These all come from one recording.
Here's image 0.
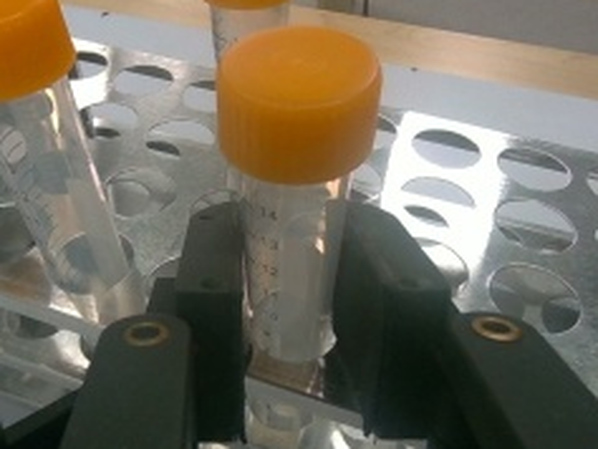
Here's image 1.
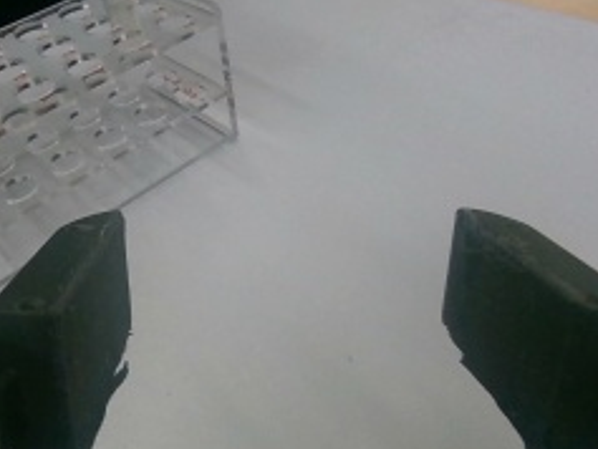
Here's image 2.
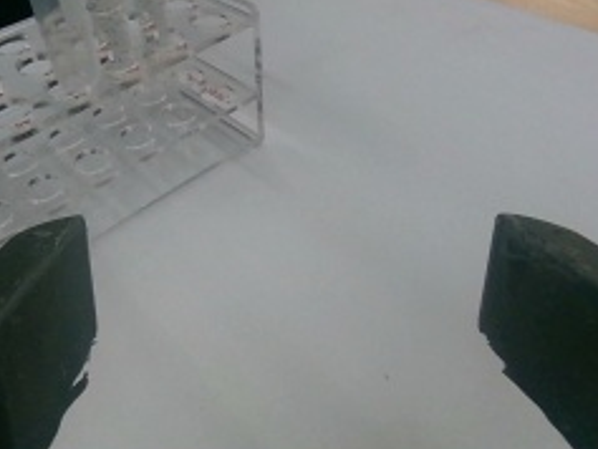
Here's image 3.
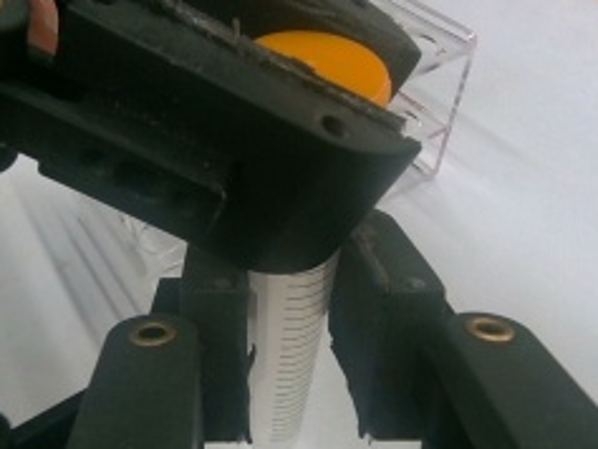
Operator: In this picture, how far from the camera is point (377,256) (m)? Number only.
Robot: 0.087
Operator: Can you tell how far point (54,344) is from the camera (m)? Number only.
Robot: 0.203
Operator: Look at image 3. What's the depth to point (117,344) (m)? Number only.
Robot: 0.067
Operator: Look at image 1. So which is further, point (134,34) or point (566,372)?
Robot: point (134,34)
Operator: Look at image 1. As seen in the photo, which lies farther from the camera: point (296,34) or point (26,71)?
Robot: point (296,34)
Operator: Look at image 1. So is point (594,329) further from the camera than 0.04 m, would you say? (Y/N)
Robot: Y
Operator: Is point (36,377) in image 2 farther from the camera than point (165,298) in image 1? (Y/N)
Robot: N
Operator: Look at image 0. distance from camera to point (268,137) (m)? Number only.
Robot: 0.062
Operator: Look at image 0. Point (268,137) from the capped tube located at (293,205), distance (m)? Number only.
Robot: 0.013
